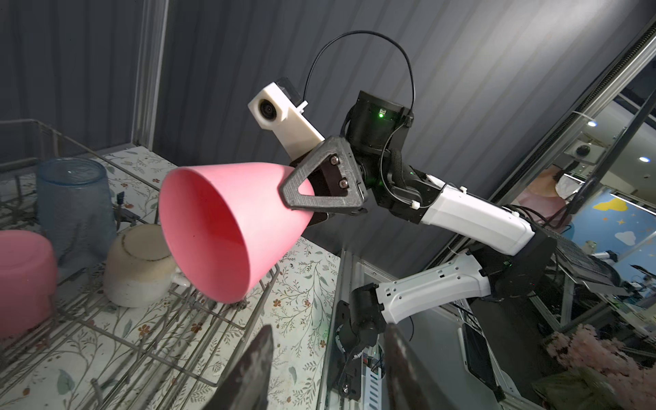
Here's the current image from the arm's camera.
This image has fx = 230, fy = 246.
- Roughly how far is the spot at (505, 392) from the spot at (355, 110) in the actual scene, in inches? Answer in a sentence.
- The distance separating the spot at (505, 392) and the spot at (355, 110) is roughly 31.6 in.
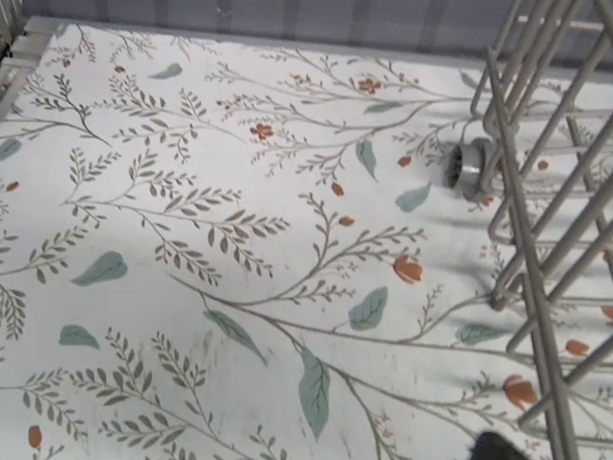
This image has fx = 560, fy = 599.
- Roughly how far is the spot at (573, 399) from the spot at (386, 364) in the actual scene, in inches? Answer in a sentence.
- The distance separating the spot at (573, 399) and the spot at (386, 364) is roughly 3.4 in.
